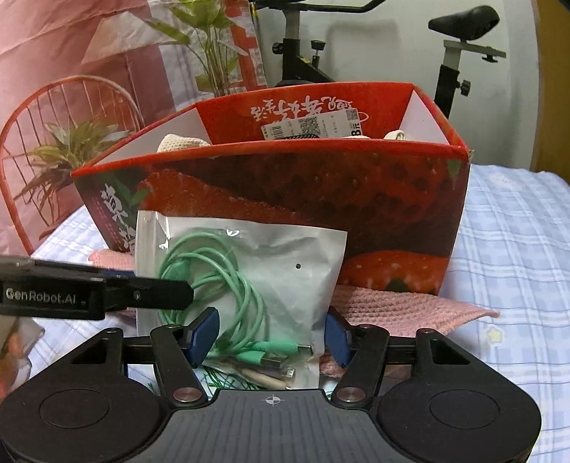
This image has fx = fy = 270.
Query: Locate an exercise bike with one point. Don't guess: give "missing" if it isn't shown.
Result: (320, 44)
